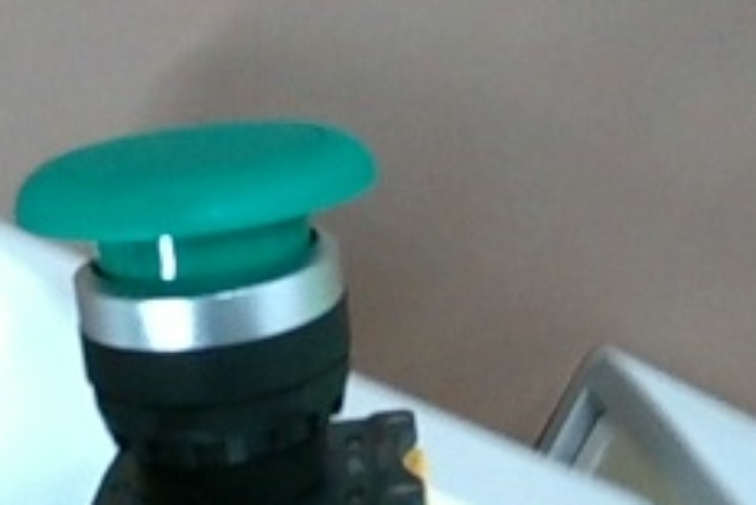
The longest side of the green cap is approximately 36 millimetres.
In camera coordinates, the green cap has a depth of 130 millimetres.
